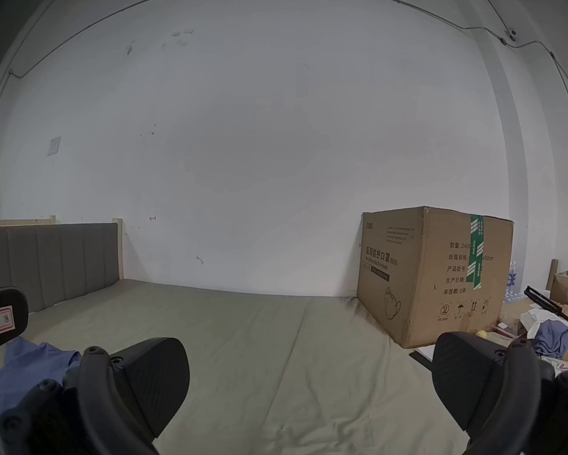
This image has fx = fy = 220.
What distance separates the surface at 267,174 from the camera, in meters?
The camera is 1.193 meters from the surface at 267,174.
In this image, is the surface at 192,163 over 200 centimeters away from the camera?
no
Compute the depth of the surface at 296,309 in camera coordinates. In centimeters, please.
Depth: 98.1 centimeters.
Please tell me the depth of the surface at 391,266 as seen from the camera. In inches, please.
31.0 inches, roughly.
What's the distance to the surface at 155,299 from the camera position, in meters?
About 0.916 meters from the camera.
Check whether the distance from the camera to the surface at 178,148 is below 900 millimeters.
no
